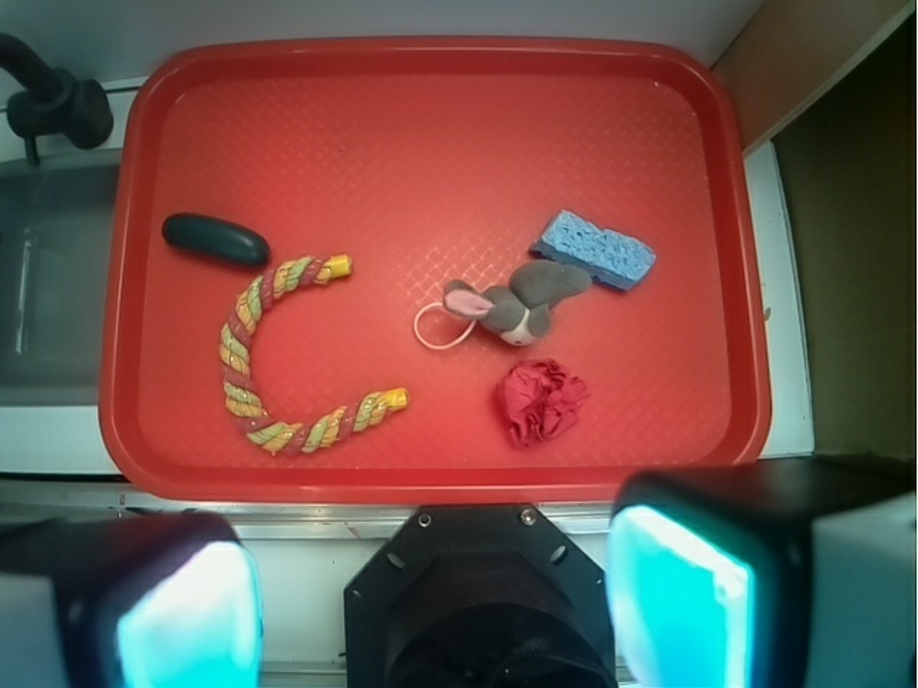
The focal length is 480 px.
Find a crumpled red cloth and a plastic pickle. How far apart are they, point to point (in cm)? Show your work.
Crumpled red cloth: pixel (541, 402), depth ≈ 25.7 cm
Plastic pickle: pixel (215, 240), depth ≈ 28.5 cm
Gap in the image plane ≈ 21.5 cm
Depth gap = 28.5 - 25.7 = 2.8 cm
Straight-line distance = √(gap in the image plane² + depth gap²) = √(21.5² + 2.8²) = 21.7 cm
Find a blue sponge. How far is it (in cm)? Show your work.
Location: (597, 248)
Opposite edges: (544, 231), (647, 273)
Size in pixels = √((647 - 544)² + (273 - 231)²) = 111 px
Actual size ≈ 6.8 cm
Depth = focal length × actual size / size in pixels = 480 × 6.8 / 111 = 29.4 cm
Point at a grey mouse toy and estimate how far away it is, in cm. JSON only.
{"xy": [507, 303], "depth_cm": 25.6}
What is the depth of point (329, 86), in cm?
31.1
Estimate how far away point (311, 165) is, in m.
0.305
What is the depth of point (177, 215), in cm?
28.9
